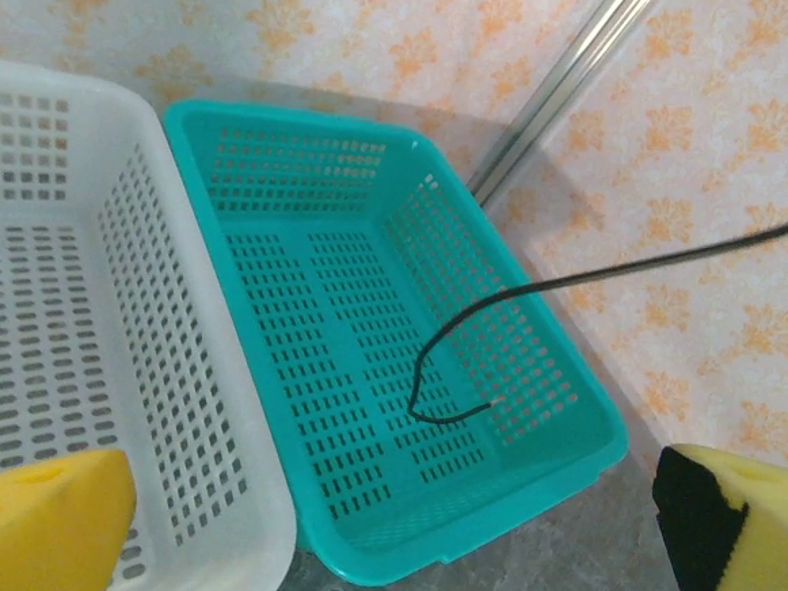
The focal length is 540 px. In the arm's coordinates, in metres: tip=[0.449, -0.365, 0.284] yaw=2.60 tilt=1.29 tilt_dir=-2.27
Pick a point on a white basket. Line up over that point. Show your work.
White basket: at (96, 339)
Spot straight below the gripper: below the picture
Gap right in the picture ≈ -0.085 m
Gap up in the picture ≈ 0.179 m
Picture right, in the arm's axes = (cos(yaw), sin(yaw)) = (cos(2.60), sin(2.60)) = (-0.857, 0.516)
Picture up, in the arm's axes = (-sin(yaw), cos(yaw)) = (-0.516, -0.857)
Move = gap right × picture right + gap up × picture up = -0.085 × (-0.857, 0.516) + 0.179 × (-0.516, -0.857) = (-0.020, -0.197) m
Goal = tip + move = (0.449, -0.365) + (-0.020, -0.197) = (0.429, -0.562) m
Length of the move = √((-0.020)² + (-0.197)²) = 0.198 m
Lined up before moving (within 0.02 m)? 0.198 ≥ 0.02, so no
